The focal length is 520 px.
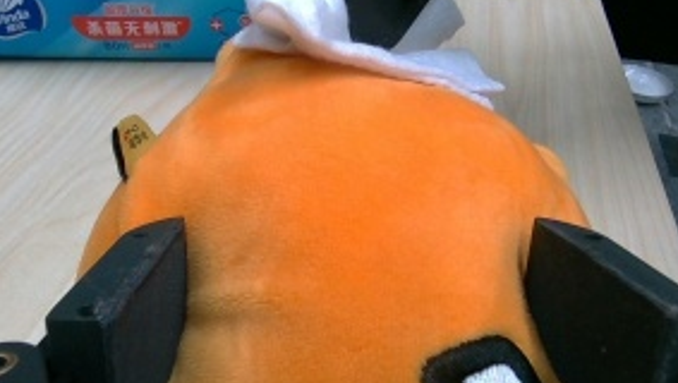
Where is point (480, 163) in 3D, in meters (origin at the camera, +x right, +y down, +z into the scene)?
(0.026, -0.005, 0.098)

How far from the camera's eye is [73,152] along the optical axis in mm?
235

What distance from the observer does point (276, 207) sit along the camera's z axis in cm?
8.6

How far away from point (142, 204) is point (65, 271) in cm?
11.9

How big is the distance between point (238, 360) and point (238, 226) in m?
0.022

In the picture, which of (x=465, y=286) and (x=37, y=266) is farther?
(x=37, y=266)

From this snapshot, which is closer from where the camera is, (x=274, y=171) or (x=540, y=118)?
(x=274, y=171)

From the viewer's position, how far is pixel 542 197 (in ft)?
0.340

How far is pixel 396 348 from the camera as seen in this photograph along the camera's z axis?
0.245 feet

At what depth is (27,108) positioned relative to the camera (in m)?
0.256

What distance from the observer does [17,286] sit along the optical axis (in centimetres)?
18.1

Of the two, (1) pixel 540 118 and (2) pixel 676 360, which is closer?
(2) pixel 676 360

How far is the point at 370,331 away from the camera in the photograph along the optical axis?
7.6cm

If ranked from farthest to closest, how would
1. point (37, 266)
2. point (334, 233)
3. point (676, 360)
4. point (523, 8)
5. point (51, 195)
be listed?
1. point (523, 8)
2. point (51, 195)
3. point (37, 266)
4. point (334, 233)
5. point (676, 360)

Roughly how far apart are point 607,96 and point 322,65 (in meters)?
0.246

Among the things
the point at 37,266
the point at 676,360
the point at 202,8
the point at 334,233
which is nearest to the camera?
the point at 676,360

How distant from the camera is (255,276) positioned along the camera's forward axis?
3.17 inches

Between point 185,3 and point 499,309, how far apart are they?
241 millimetres

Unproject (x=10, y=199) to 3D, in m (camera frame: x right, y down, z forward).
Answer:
(-0.138, 0.003, 0.211)

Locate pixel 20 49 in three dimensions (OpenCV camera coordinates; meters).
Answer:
(-0.173, -0.077, 0.276)

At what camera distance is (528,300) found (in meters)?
0.089

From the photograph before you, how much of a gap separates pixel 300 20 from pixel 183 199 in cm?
4.5

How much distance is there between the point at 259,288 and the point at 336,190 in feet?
0.068
